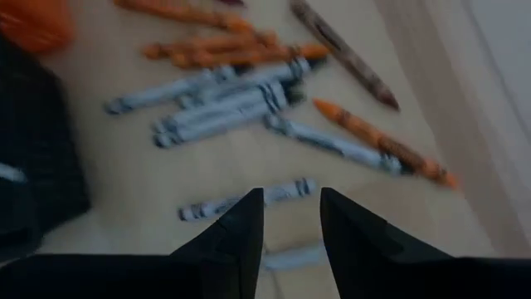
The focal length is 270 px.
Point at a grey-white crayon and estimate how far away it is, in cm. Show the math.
Position in the image: (152, 96)
Opposite edges: (107, 111), (233, 69)
Apparent span = sqrt((233 - 107)^2 + (111 - 69)^2) = 133 px
Physical span: about 8.1 cm
Depth = focal length * physical span / apparent span = 270 * 8.1 / 133 = 16.4 cm
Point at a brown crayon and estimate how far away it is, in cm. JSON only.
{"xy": [349, 58], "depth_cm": 15.8}
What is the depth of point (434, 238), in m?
0.149
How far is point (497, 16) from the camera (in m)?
0.159
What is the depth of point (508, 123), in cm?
15.3
